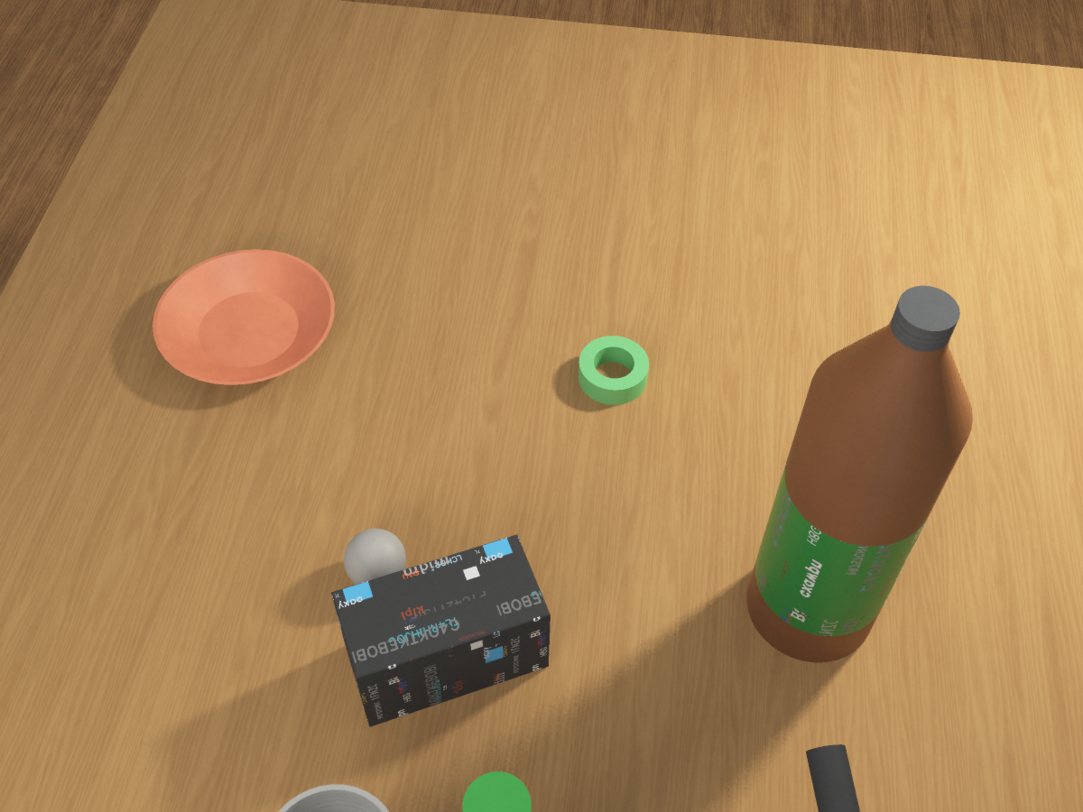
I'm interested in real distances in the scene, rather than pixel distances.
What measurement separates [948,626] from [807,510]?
0.209 meters

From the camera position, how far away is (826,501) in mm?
677

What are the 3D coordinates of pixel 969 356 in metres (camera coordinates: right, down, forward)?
(0.348, -0.040, 0.980)

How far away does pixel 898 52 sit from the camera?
121.9 cm

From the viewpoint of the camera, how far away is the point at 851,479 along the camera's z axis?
650 millimetres

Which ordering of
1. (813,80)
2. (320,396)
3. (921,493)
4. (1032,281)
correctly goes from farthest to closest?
1. (813,80)
2. (1032,281)
3. (320,396)
4. (921,493)

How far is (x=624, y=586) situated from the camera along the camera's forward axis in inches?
33.48

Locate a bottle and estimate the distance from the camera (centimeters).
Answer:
[860,481], 64.7 centimeters

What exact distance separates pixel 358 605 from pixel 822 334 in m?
0.459

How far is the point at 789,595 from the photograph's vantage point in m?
0.768

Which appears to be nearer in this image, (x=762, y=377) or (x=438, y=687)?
(x=438, y=687)

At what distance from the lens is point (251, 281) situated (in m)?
1.009

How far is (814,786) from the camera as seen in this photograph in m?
0.652

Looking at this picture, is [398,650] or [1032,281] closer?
[398,650]

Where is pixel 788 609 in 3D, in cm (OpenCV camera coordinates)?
(15.9, 13.1, 77.9)

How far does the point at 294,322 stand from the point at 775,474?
0.405m

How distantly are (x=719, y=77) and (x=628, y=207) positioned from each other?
0.210 m

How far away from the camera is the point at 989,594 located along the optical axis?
0.850 meters

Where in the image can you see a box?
(444, 629)
